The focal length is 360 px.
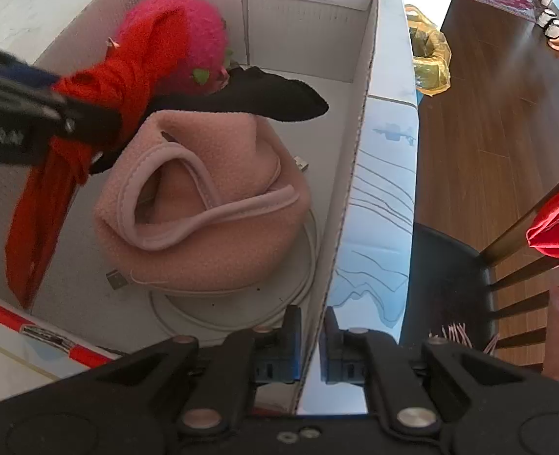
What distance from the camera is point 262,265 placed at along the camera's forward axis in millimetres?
190

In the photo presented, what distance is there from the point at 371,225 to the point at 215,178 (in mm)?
88

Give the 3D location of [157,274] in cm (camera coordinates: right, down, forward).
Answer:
(-6.0, 2.2, 17.0)

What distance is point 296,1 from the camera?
24.7 centimetres

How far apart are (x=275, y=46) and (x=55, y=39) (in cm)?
18.6

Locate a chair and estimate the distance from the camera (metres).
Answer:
(507, 244), 0.529 metres

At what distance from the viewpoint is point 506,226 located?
1.057m

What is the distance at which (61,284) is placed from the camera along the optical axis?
0.236 m

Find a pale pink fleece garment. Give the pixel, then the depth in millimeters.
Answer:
(220,247), 177 millimeters

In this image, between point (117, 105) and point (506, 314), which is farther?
point (506, 314)

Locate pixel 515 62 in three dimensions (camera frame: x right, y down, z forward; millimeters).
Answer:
(1202, -864, 1461)

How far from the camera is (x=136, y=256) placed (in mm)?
167

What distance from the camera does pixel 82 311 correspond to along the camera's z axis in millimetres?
229

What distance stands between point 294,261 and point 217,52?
0.171 meters

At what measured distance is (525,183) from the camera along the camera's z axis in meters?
1.135

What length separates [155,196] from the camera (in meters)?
0.173

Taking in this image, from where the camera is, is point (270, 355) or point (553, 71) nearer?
point (270, 355)

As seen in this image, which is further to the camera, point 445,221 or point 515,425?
point 445,221

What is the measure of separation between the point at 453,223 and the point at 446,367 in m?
1.122
